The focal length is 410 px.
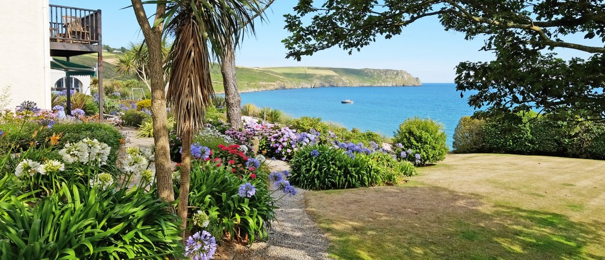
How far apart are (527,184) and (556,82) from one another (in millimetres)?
6581

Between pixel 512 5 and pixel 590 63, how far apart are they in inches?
66.1

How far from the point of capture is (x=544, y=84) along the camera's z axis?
414cm

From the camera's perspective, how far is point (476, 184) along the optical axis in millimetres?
9609

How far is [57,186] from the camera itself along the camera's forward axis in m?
4.97

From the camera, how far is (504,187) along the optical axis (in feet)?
30.5

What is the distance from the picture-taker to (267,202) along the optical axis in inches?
225

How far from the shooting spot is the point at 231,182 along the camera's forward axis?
5074mm

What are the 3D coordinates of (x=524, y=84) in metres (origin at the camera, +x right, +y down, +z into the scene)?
(2.31, -0.47, 4.29)

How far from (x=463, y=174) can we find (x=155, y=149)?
926cm

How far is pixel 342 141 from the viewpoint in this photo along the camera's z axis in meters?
12.7

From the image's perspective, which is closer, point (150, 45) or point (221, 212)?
point (150, 45)

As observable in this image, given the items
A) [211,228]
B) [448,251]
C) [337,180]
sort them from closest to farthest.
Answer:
[211,228] < [448,251] < [337,180]

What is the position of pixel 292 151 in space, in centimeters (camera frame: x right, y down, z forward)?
(-29, 65, 1220)

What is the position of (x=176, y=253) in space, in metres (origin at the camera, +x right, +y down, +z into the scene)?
(-1.06, 1.04, 3.45)

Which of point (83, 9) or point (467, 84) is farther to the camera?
point (83, 9)

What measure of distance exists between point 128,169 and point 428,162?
35.8 ft

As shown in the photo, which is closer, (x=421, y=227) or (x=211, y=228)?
(x=211, y=228)

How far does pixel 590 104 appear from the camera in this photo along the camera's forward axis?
13.2 feet

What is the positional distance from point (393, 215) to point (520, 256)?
2.01m

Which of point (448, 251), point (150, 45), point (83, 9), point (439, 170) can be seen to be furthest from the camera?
point (83, 9)

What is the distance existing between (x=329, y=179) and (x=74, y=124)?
576cm

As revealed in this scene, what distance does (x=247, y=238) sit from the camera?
493 cm
